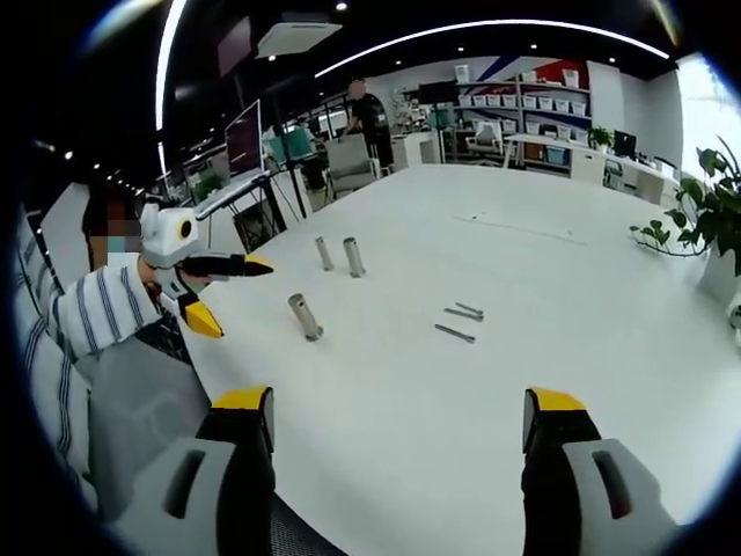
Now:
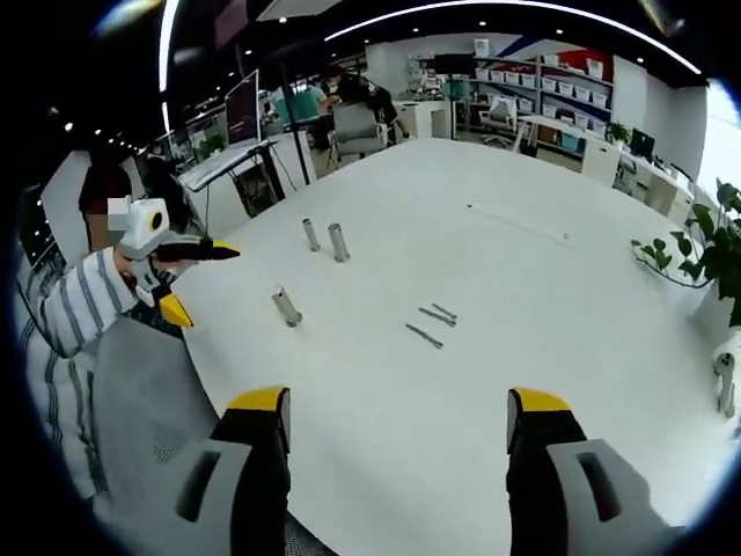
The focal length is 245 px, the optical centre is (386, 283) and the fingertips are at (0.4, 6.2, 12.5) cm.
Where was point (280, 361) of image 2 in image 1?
[302, 376]
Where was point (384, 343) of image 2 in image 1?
[414, 345]
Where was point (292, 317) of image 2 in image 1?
[312, 332]
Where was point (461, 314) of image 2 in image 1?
[486, 310]
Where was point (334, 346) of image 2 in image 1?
[360, 355]
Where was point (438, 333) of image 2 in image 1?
[468, 328]
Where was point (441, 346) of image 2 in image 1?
[474, 341]
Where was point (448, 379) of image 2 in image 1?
[486, 370]
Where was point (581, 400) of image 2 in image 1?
[602, 381]
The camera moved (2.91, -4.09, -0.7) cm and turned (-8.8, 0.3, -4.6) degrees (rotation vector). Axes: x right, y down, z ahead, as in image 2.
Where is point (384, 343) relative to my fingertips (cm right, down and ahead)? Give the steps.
Same point in image 1: (414, 345)
Lens distortion: small
Without the rotation = (414, 345) rotated by (8.8, -0.3, 4.6) degrees = (409, 308)
Disparity in y = 308 − 343 = -35 px
Pixels from centre = 308 − 283 = 25 px
Depth = (focal length × move down − pixels from centre × move ahead) ÷ disparity = (245 × (-4.09) − 25 × (-0.7)) ÷ (-35) = (-1002.05 − (-17.5)) ÷ (-35) = -984.55 ÷ (-35) = 28.1 cm
Right of the camera ≈ -0.1 cm
Down from the camera ≈ 7.0 cm
Offset = (right, down, depth) − fingertips = (-0.1, 7.0, 28.1) − (0.4, 6.2, 12.5) = (-0.5, 0.8, 15.6) cm
Between the fingers? no
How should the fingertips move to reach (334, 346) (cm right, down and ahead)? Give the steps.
Same point in image 1: (360, 355)
Lens distortion: small
Without the rotation = (360, 355) rotated by (8.8, -0.3, 4.6) degrees = (356, 313)
Disparity in y = 313 − 346 = -33 px
Pixels from centre = 313 − 283 = 30 px
Depth = (focal length × move down − pixels from centre × move ahead) ÷ disparity = (245 × (-4.09) − 30 × (-0.7)) ÷ (-33) = (-1002.05 − (-21)) ÷ (-33) = -981.05 ÷ (-33) = 29.7 cm
Right of the camera ≈ -6.6 cm
Down from the camera ≈ 8.0 cm
Offset = (right, down, depth) − fingertips = (-6.6, 8.0, 29.7) − (0.4, 6.2, 12.5) = (-7.0, 1.8, 17.2) cm
Between the fingers? no
